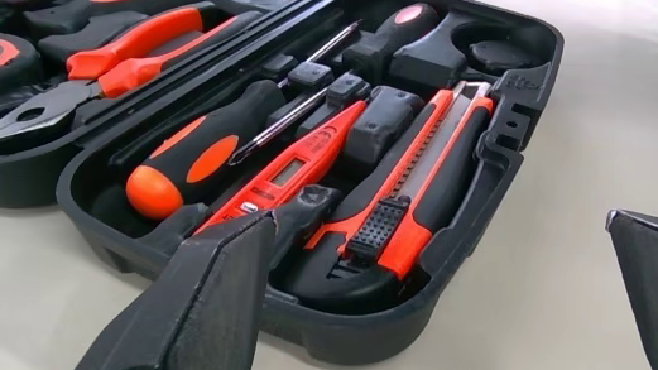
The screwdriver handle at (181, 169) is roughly 22 mm across.
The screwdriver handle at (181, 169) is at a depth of 187 mm.
